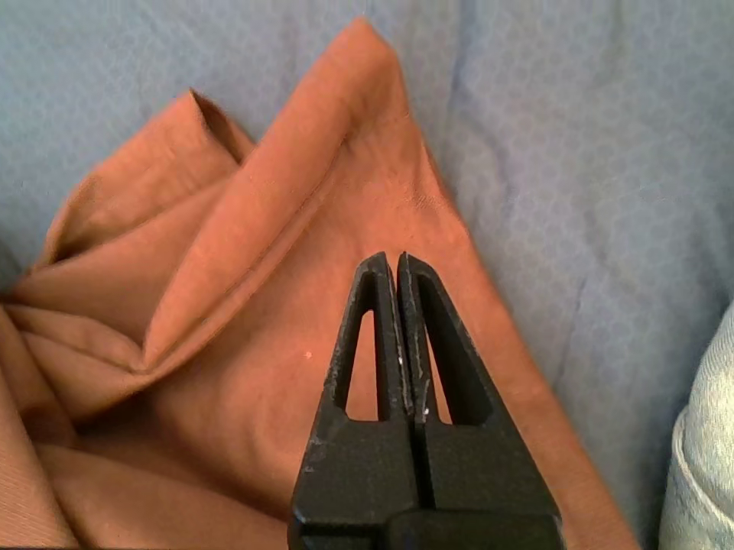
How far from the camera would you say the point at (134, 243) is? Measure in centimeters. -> The camera is 18.4 centimeters from the point at (134, 243).
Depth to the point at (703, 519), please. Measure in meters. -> I'd say 0.167 meters.
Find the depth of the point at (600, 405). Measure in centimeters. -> About 19.3 centimeters from the camera.
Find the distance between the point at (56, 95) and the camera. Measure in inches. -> Close to 9.0 inches.
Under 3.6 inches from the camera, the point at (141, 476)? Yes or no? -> No.
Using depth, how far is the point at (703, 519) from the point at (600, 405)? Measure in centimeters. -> It comes to 4.6 centimeters.
